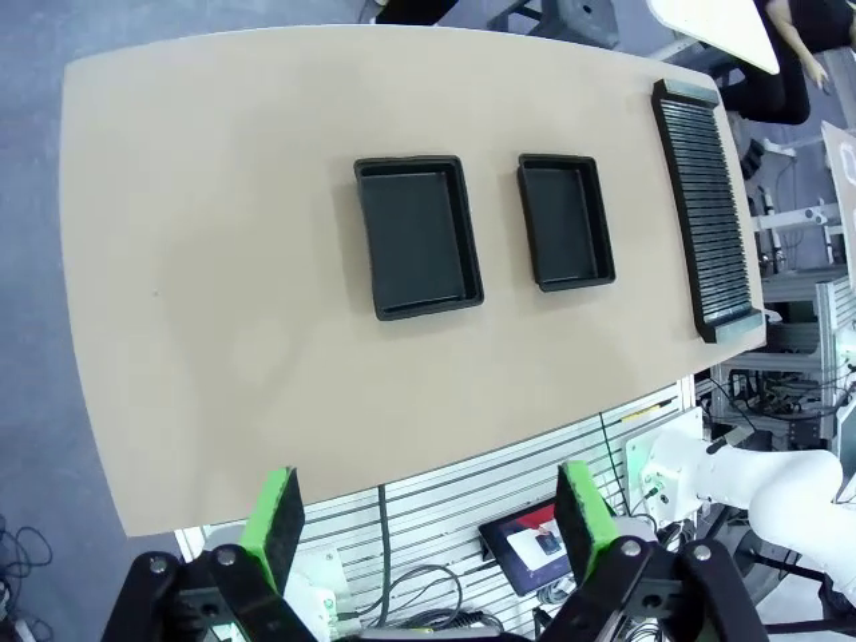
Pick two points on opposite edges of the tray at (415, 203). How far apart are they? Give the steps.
Actual size ≈ 12.8 cm
Opposite edges: (368, 241), (469, 224)
Apparent size = √((469 − 368)² + (241 − 224)²) = 102 px
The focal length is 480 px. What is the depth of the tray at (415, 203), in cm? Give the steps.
Distance = focal length × actual size ÷ apparent size = 480 × 12.8 ÷ 102 = 60.2 cm
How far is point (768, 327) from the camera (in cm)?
174.4
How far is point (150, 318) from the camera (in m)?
0.476
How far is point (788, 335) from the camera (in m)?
1.675
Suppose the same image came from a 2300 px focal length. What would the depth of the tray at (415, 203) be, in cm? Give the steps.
Distance = focal length × actual size ÷ apparent size = 2300 × 12.8 ÷ 102 = 288.6 cm
